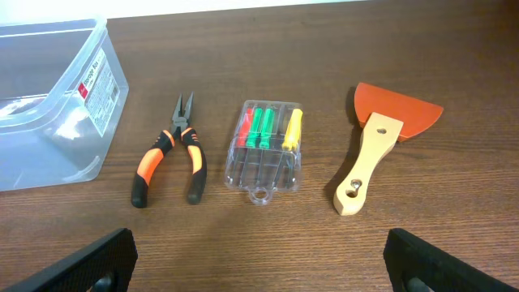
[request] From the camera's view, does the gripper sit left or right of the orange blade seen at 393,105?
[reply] Left
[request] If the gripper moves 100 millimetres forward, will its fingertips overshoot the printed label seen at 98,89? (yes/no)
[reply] No
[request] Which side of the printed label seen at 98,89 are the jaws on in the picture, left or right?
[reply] Right
